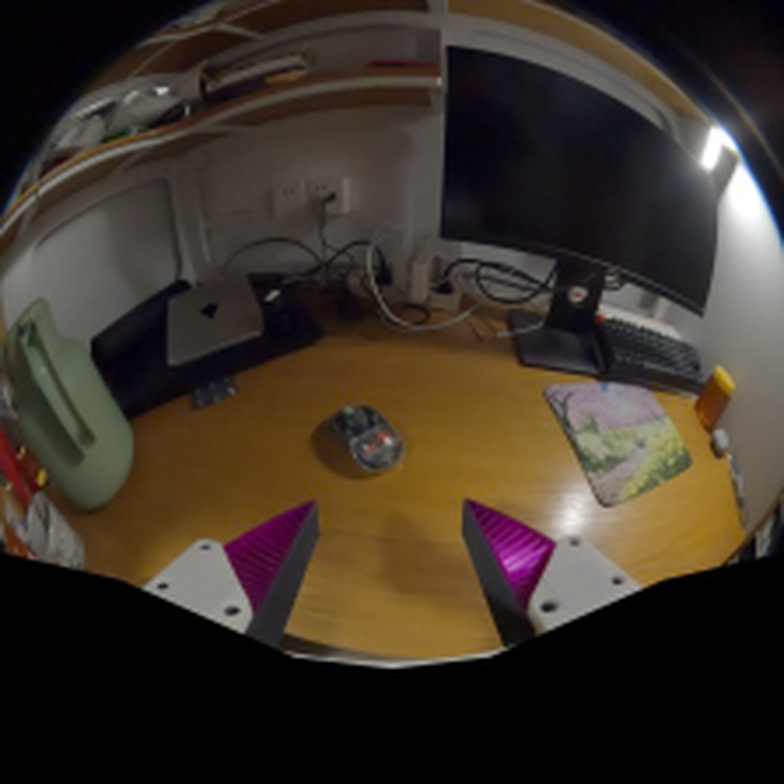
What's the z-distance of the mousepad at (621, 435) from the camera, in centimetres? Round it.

35 cm

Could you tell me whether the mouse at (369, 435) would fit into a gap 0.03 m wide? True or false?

false

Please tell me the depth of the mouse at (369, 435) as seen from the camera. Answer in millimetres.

323 mm

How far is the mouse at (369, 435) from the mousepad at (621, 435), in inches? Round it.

14 in

